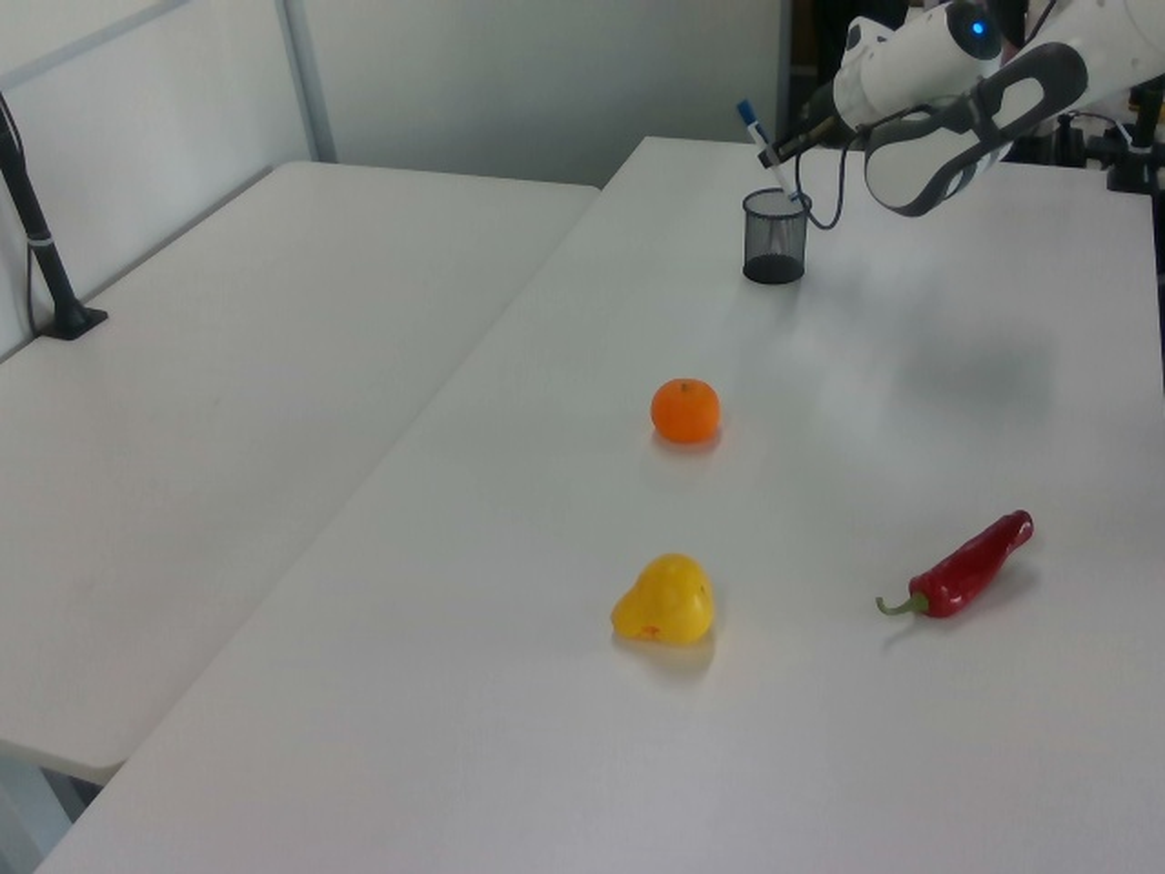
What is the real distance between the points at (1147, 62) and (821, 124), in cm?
39.5
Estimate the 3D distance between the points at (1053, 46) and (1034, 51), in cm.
1.6
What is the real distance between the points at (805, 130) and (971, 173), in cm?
23.2
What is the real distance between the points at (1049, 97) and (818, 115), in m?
0.335
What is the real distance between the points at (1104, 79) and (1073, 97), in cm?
2.8
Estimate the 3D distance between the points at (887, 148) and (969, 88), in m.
0.110
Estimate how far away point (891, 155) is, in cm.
113.3
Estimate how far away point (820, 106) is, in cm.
129.3
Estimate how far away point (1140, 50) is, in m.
0.960
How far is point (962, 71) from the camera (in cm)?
113.1
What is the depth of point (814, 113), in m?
1.303
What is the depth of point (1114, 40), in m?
0.965
